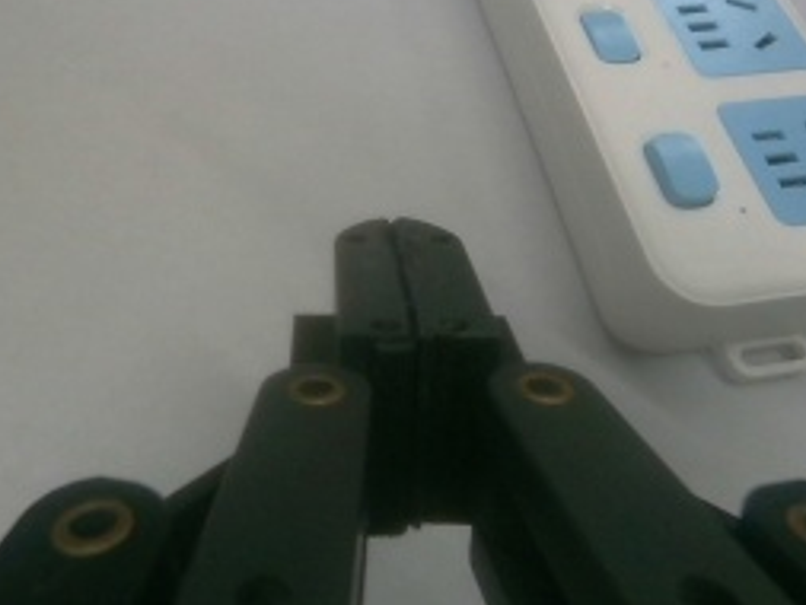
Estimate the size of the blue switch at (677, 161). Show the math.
Physical size ≈ 1.8 cm
Edges: (664, 133), (699, 204)
Apparent size = √((699 - 664)² + (204 - 133)²) = 79 px
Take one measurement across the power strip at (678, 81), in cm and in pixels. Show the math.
Physical size ≈ 7.7 cm
Edges: (549, 171), (787, 6)
Apparent size = √((787 - 549)² + (171 - 6)²) = 290 px
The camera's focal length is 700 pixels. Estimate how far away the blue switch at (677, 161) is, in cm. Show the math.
Depth = focal length × physical size / apparent size = 700 × 1.8 / 79 = 15.9 cm
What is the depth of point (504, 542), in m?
0.069
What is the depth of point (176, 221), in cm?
17.4
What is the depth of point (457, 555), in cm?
14.0
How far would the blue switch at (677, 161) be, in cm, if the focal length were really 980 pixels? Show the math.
Depth = focal length × physical size / apparent size = 980 × 1.8 / 79 = 22.3 cm
